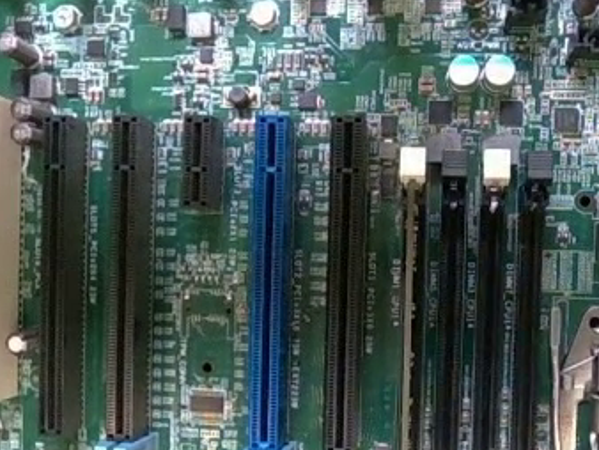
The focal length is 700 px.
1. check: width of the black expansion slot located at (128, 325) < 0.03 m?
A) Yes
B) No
A
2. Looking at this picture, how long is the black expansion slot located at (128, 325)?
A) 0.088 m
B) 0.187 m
A
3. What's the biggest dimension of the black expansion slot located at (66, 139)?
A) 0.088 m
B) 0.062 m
A
